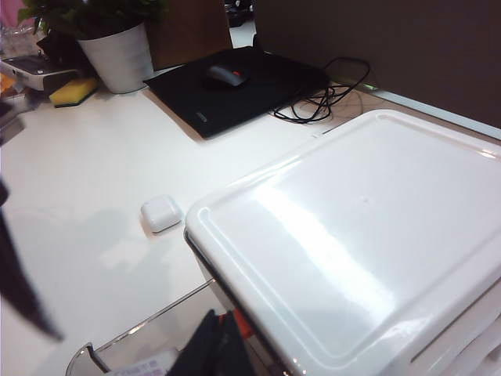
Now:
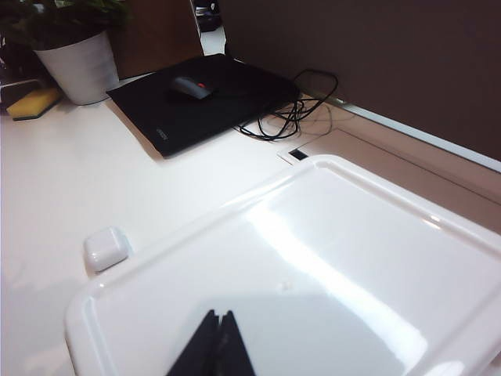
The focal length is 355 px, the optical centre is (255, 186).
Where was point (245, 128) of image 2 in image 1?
[279, 112]
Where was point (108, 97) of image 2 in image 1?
[145, 86]
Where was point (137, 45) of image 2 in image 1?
[171, 37]
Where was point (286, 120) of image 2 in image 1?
[318, 105]
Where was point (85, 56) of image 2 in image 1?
[125, 47]
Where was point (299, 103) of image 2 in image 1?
[330, 89]
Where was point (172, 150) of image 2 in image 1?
[211, 131]
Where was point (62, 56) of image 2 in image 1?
[104, 46]
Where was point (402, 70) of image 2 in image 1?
[435, 54]
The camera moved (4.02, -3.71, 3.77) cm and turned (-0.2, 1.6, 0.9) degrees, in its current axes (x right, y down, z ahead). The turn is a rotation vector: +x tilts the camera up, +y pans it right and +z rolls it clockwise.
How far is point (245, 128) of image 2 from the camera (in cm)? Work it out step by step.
Match in image 1: (279, 112)
Lens distortion: small
Corrected for the turn = (279, 112) rotated by (0.2, -1.6, -0.9) degrees = (268, 111)
Shift in x = 268 - 245 = 23 px
Pixels from centre = 268 - 255 = 13 px
Depth = (focal length * move right - pixels from centre * move ahead) / shift = (355 * 4.02 - 13 * 3.77) / 23 = (1427.1 - 49.01) / 23 = 1378.09 / 23 = 59.9 cm
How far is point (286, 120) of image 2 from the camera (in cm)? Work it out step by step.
Match in image 1: (318, 105)
Lens distortion: small
Corrected for the turn = (318, 105) rotated by (0.2, -1.6, -0.9) degrees = (307, 103)
Shift in x = 307 - 286 = 21 px
Pixels from centre = 307 - 255 = 52 px
Depth = (focal length * move right - pixels from centre * move ahead) / shift = (355 * 4.02 - 52 * 3.77) / 21 = (1427.1 - 196.04) / 21 = 1231.06 / 21 = 58.6 cm
